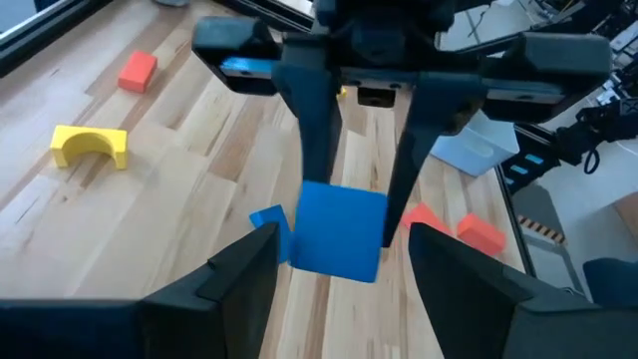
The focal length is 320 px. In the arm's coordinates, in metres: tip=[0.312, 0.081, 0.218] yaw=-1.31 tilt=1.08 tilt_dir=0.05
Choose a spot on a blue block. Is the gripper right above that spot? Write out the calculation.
Blue block: at (339, 229)
Spot straight below the gripper: (351, 238)
Error right in the image ≈ -0.004 m
Error up in the image ≈ 0.003 m
Image right, in the arm's axes = (cos(yaw), sin(yaw)) = (cos(-1.31), sin(-1.31)) = (0.258, -0.966)
Image up, in the arm's axes = (-sin(yaw), cos(yaw)) = (0.966, 0.258)
Move = error right * image right + error up * image up = -0.004 * (0.258, -0.966) + 0.003 * (0.966, 0.258) = (0.002, 0.005) m
Target = tip + move = (0.312, 0.081) + (0.002, 0.005) = (0.314, 0.086) m
Distance to move = sqrt(0.002^2 + 0.005^2) = 0.005 m
Lined up (within 0.02 m)? 0.005 < 0.02, so yes
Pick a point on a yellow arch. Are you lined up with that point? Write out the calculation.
Yellow arch: at (90, 147)
Spot straight below the gripper: (351, 238)
Error right in the image ≈ -0.187 m
Error up in the image ≈ 0.189 m
Image right, in the arm's axes = (cos(yaw), sin(yaw)) = (cos(-1.31), sin(-1.31)) = (0.258, -0.966)
Image up, in the arm's axes = (-sin(yaw), cos(yaw)) = (0.966, 0.258)
Move = error right * image right + error up * image up = -0.187 * (0.258, -0.966) + 0.189 * (0.966, 0.258) = (0.134, 0.229) m
Target = tip + move = (0.312, 0.081) + (0.134, 0.229) = (0.446, 0.310) m
Distance to move = sqrt(0.134^2 + 0.229^2) = 0.265 m
Lined up (within 0.02 m)? 0.265 >= 0.02, so no
